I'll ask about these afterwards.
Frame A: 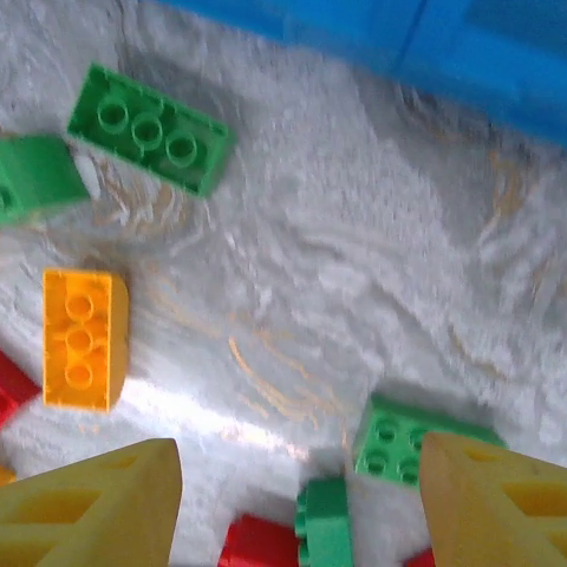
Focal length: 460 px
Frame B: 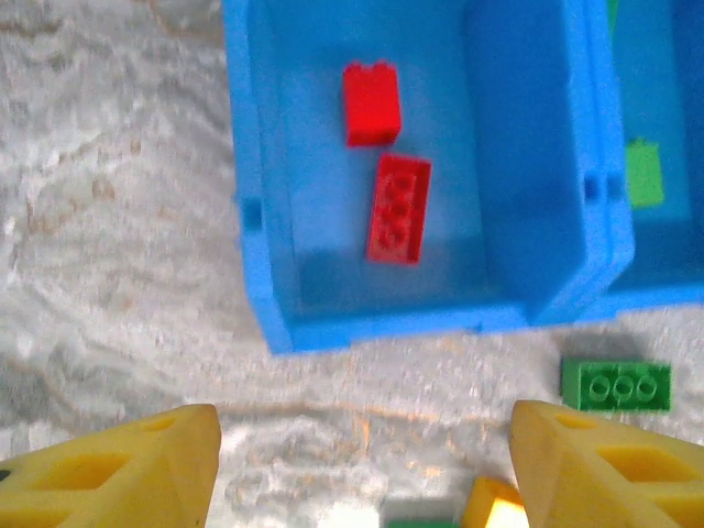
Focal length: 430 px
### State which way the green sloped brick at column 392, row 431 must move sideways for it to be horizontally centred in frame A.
left

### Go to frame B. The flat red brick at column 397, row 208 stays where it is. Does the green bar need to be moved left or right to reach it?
left

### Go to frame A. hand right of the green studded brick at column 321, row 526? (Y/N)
N.

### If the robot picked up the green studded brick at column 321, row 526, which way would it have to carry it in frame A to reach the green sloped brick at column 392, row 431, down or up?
up

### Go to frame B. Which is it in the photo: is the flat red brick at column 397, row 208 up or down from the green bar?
up

